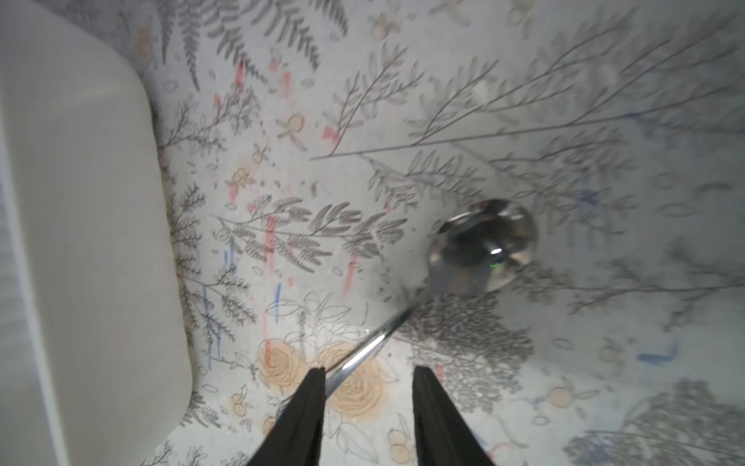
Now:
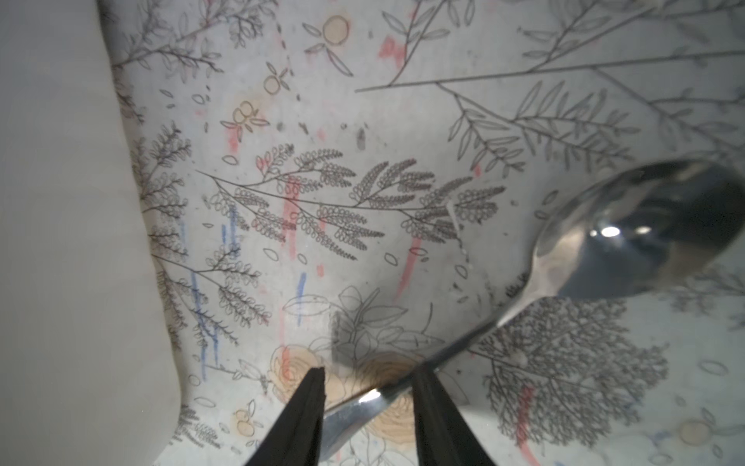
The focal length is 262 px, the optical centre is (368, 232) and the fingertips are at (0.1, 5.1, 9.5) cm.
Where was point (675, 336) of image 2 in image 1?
[533, 320]
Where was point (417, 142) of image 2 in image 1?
[349, 191]
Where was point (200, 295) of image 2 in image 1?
[208, 303]
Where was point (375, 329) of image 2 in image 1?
[330, 324]
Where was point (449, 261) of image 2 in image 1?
[376, 271]
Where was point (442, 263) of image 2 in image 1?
[371, 273]
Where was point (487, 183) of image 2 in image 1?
[395, 216]
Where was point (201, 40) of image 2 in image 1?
[213, 131]
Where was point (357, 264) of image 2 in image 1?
[315, 275]
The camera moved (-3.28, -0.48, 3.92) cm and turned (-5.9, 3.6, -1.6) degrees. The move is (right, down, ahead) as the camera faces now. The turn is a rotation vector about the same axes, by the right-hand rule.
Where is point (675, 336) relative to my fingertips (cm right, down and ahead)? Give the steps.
In image 1: (533, 320)
Lens distortion: small
Without the rotation = (533, 320) rotated by (5.9, -3.6, 1.6) degrees = (505, 292)
Disparity in x = 505 - 675 = -170 px
Pixels from centre = 505 - 368 = 137 px
Depth = (focal length × move right - pixels from centre × move ahead) / disparity = (262 × (-3.28) - 137 × 3.92) / (-170) = (-859.36 - 537.04) / (-170) = -1396.4 / (-170) = 8.2 cm
Right of the camera ≈ 9.7 cm
Down from the camera ≈ 3.1 cm
Offset = (right, down, depth) - fingertips = (9.7, 3.1, 8.2) - (0.1, 5.1, 9.5) = (9.6, -2.0, -1.3) cm
Would the fingertips close on that exact spot? no
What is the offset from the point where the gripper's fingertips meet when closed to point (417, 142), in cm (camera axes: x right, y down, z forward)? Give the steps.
In image 1: (349, 191)
Lens distortion: small
Without the rotation = (349, 191) rotated by (5.9, -3.6, 1.6) degrees = (333, 162)
Disparity in x = 333 - 417 = -84 px
Pixels from centre = 333 - 368 = -35 px
Depth = (focal length × move right - pixels from centre × move ahead) / disparity = (262 × (-3.28) - (-35) × 3.92) / (-84) = (-859.36 - (-137.2)) / (-84) = -722.16 / (-84) = 8.6 cm
Right of the camera ≈ 1.6 cm
Down from the camera ≈ -2.8 cm
Offset = (right, down, depth) - fingertips = (1.6, -2.8, 8.6) - (0.1, 5.1, 9.5) = (1.5, -7.9, -0.9) cm
Would the fingertips close on that exact spot? no
